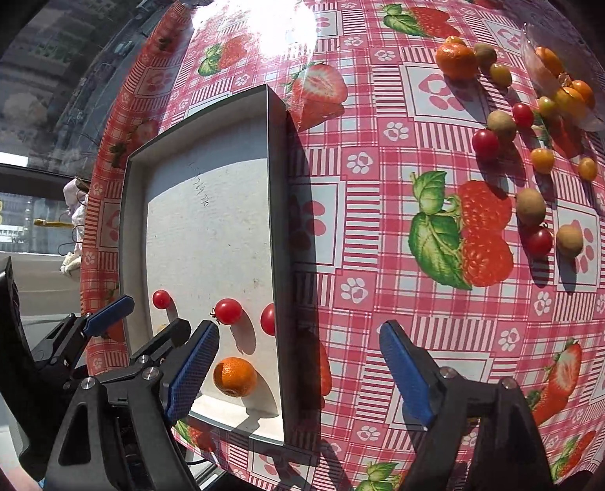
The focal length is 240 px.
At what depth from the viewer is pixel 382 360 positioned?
0.16 metres

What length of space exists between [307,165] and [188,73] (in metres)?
0.28

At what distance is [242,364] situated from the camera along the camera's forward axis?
0.17 metres

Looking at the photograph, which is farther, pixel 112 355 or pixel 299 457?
pixel 112 355

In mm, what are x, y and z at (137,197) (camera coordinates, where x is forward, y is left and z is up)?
(247, 204, 63)

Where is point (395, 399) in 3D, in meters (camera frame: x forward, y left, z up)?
(0.149, -0.072, -0.117)

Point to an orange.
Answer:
(457, 61)

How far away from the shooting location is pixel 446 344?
14.1 cm

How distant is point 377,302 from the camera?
0.16 metres

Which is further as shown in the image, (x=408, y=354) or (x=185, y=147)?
(x=185, y=147)

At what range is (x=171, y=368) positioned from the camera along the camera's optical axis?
76 millimetres

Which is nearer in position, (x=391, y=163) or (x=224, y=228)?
(x=391, y=163)

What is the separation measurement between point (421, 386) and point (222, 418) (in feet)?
0.64

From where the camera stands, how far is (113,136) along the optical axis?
0.24 metres

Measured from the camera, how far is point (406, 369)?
79mm

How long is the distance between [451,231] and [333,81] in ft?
0.54

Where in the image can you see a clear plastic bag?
(560,71)

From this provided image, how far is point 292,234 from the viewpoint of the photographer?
0.618 feet

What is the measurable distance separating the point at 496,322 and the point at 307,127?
215 millimetres
